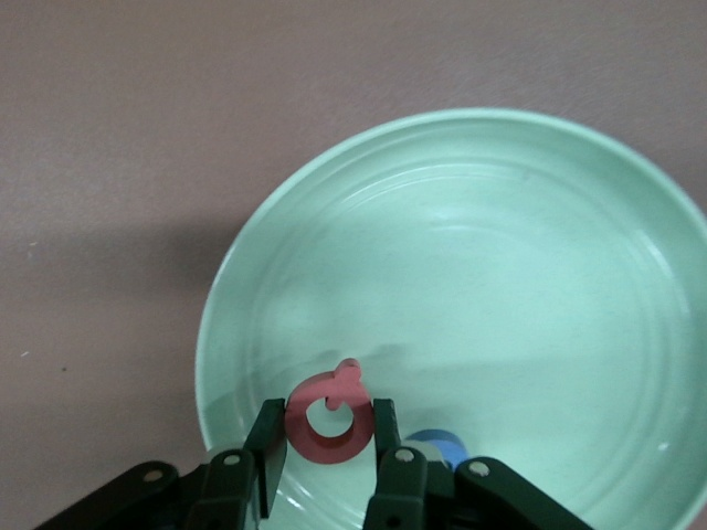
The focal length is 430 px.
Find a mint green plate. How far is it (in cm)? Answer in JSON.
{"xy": [506, 265], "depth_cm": 16.7}
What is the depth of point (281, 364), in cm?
17.4
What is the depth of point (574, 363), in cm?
17.2
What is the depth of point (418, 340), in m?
0.174
